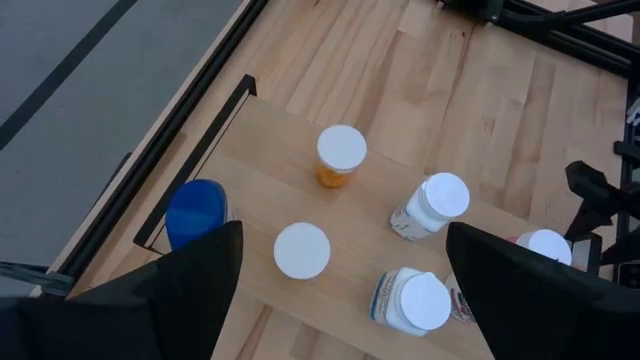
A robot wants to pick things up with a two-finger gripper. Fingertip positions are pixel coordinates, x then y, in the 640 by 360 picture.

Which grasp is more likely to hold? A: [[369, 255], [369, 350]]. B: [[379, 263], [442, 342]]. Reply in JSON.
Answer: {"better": "B", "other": "misses"}

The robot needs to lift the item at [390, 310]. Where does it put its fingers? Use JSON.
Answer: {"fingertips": [[408, 255], [416, 349]]}

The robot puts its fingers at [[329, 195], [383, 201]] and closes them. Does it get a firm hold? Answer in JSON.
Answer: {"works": false, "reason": "slips"}

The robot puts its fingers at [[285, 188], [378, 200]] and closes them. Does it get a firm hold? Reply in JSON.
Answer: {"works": false, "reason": "slips"}

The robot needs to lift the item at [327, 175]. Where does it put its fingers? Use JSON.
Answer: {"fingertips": [[305, 148], [367, 173]]}

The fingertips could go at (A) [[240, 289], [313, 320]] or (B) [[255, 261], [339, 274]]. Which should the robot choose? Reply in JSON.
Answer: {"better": "B", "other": "misses"}

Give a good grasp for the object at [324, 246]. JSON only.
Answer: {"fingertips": [[265, 239], [334, 271]]}

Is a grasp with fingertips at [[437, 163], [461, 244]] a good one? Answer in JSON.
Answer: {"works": true}

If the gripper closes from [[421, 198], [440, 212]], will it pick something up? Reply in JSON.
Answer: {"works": false, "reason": "too_narrow"}

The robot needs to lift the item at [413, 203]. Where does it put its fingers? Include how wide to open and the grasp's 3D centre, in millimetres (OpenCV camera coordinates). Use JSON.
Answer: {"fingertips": [[410, 177], [451, 233]], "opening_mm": 63, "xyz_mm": [102, 21, 303]}

